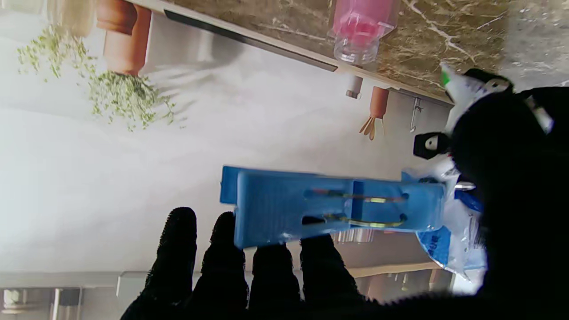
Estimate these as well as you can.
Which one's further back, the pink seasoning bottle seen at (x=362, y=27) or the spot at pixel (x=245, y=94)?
Ranking the pink seasoning bottle seen at (x=362, y=27) and the spot at pixel (x=245, y=94) by depth, the farther comes out as the spot at pixel (x=245, y=94).
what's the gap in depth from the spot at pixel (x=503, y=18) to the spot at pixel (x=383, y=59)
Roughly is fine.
Depth-wise, the spot at pixel (x=383, y=59) exceeds the spot at pixel (x=503, y=18) by 0.23 metres.
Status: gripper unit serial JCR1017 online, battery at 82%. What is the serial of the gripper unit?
JCR1017
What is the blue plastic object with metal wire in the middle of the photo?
A clothespin (peg)
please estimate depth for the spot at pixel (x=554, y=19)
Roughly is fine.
In camera coordinates, the spot at pixel (x=554, y=19) has a depth of 0.33 metres.
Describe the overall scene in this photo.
The view is turned sideways and shows a room with a pale wall and a brown marble-patterned surface. A blue clip is near the black gripper fingers, and a pink container, a green plant in a terracotta-coloured pot and some plastic packaging are also visible.
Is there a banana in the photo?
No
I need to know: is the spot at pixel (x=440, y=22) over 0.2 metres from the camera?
Yes.
